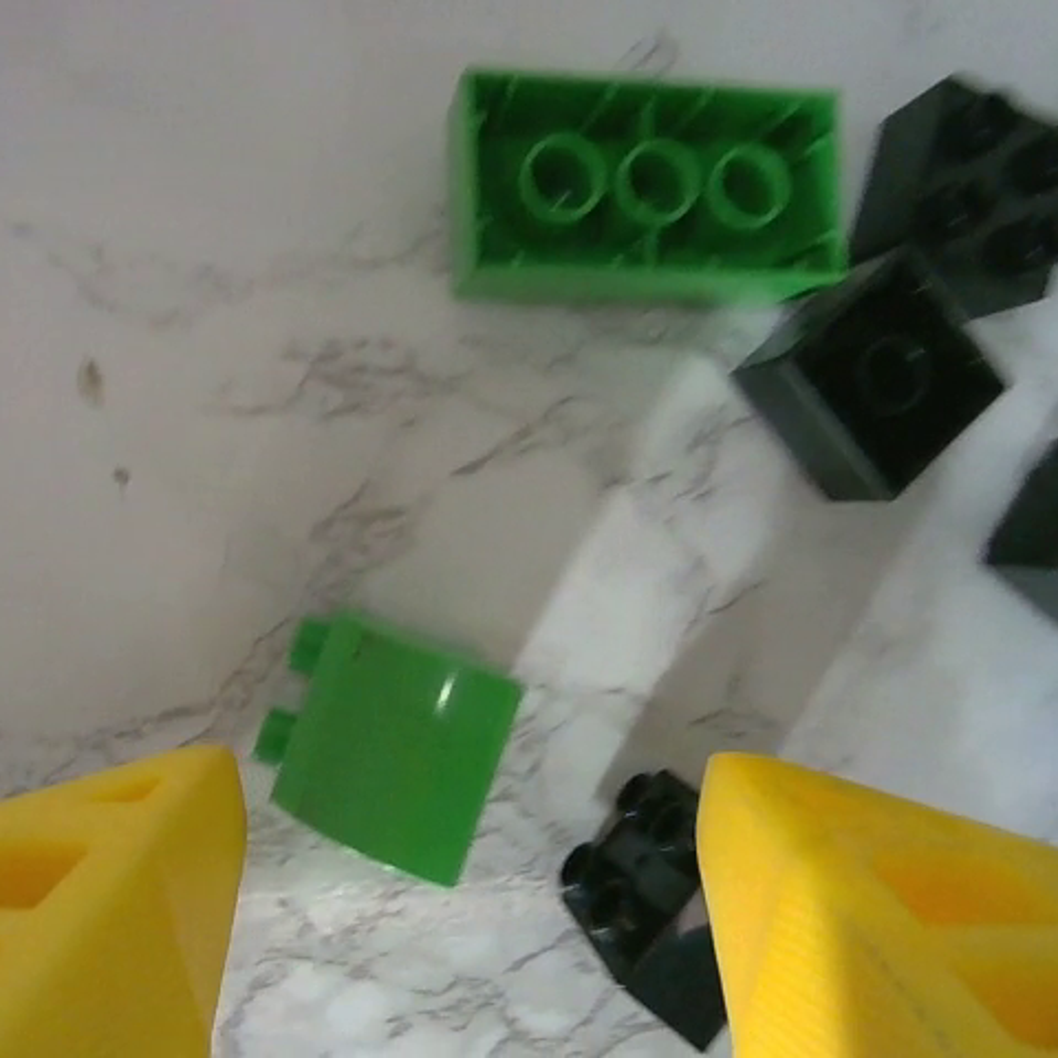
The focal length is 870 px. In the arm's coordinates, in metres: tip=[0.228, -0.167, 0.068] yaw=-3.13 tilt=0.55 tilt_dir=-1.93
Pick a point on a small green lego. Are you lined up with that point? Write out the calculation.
Small green lego: pixel (391, 746)
Spot straight below the gripper: (427, 728)
Offset right in the image ≈ -0.005 m
Offset up in the image ≈ -0.003 m
Image right, in the arm's axes = (cos(yaw), sin(yaw)) = (cos(-3.13), sin(-3.13)) = (-1.000, -0.012)
Image up, in the arm's axes = (-sin(yaw), cos(yaw)) = (0.012, -1.000)
Move = offset right × image right + offset up × image up = -0.005 × (-1.000, -0.012) + (-0.003) × (0.012, -1.000) = (0.005, 0.003) m
New position = tip + move = (0.228, -0.167) + (0.005, 0.003) = (0.233, -0.164) m
Length of the move = √(0.005² + 0.003²) = 0.006 m
Lined up (within 0.02 m)? 0.006 < 0.02, so yes
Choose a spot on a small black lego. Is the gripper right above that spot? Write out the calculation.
Small black lego: pixel (644, 871)
Spot straight below the gripper: (427, 728)
Offset right in the image ≈ 0.036 m
Offset up in the image ≈ -0.025 m
Image right, in the arm's axes = (cos(yaw), sin(yaw)) = (cos(-3.13), sin(-3.13)) = (-1.000, -0.012)
Image up, in the arm's axes = (-sin(yaw), cos(yaw)) = (0.012, -1.000)
Move = offset right × image right + offset up × image up = 0.036 × (-1.000, -0.012) + (-0.025) × (0.012, -1.000) = (-0.036, 0.025) m
New position = tip + move = (0.228, -0.167) + (-0.036, 0.025) = (0.192, -0.142) m
Length of the move = √((-0.036)² + 0.025²) = 0.044 m
Lined up (within 0.02 m)? 0.044 ≥ 0.02, so no
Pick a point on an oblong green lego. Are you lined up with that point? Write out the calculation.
Oblong green lego: pixel (644, 188)
Spot straight below the gripper: (427, 728)
Offset right in the image ≈ 0.037 m
Offset up in the image ≈ 0.087 m
Image right, in the arm's axes = (cos(yaw), sin(yaw)) = (cos(-3.13), sin(-3.13)) = (-1.000, -0.012)
Image up, in the arm's axes = (-sin(yaw), cos(yaw)) = (0.012, -1.000)
Move = offset right × image right + offset up × image up = 0.037 × (-1.000, -0.012) + 0.087 × (0.012, -1.000) = (-0.036, -0.087) m
New position = tip + move = (0.228, -0.167) + (-0.036, -0.087) = (0.192, -0.254) m
Length of the move = √((-0.036)² + (-0.087)²) = 0.094 m
Lined up (within 0.02 m)? 0.094 ≥ 0.02, so no
